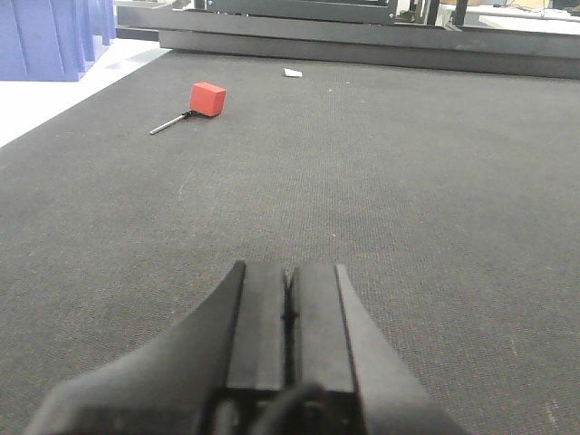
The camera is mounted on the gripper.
Point <41, 247> or point <352, 29>: which one is nearer the camera?
Answer: Point <41, 247>.
closer to camera: point <364, 238> or point <66, 120>?
Answer: Point <364, 238>.
Which of point <405, 142> and point <507, 36> is the camera farther from?
Answer: Point <507, 36>.
In the actual world, point <41, 247> is how far from point <352, 29>? Give it in meters.
Answer: Around 0.851 m.
How far is it from point <405, 142> over to point <66, 120>? Give it in meters.
Answer: Around 0.437 m.
Let me check the distance from point <507, 36> to point <364, 238>. Give it in meters.
Answer: Around 0.827 m.
Please tell me the depth of point <202, 133> as seen from the camera. Give it in meters.
Answer: Around 0.561 m.
